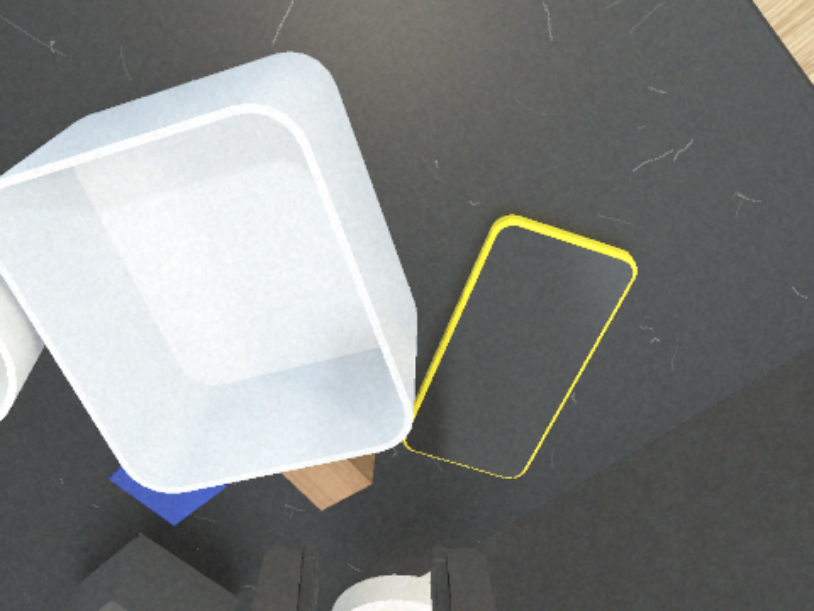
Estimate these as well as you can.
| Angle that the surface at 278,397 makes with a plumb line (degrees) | 0 |
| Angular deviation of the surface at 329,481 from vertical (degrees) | 90 |
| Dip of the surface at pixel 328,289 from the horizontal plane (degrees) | 0 |
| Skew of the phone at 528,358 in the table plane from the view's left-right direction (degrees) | 71 |
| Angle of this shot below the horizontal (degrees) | 58 |
